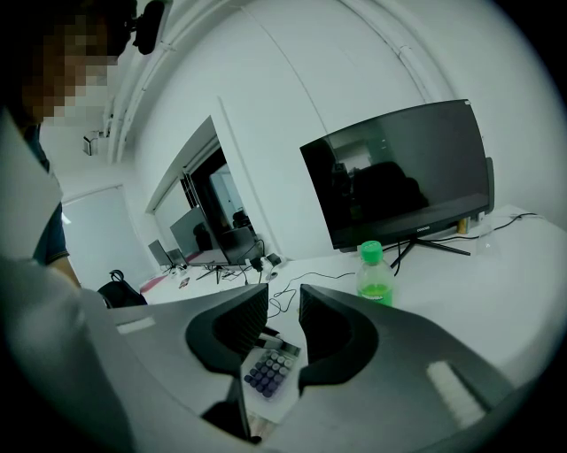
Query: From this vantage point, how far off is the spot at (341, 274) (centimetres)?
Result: approx. 46.5 cm
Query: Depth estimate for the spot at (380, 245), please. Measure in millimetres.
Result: approx. 165 mm
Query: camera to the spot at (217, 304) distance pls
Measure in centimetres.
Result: approx. 6.8 cm
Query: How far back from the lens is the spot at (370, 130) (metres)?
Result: approx. 0.289 m
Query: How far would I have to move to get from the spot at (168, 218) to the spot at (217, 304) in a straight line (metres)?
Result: approx. 2.170 m
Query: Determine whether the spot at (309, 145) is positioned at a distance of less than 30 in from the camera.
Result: yes
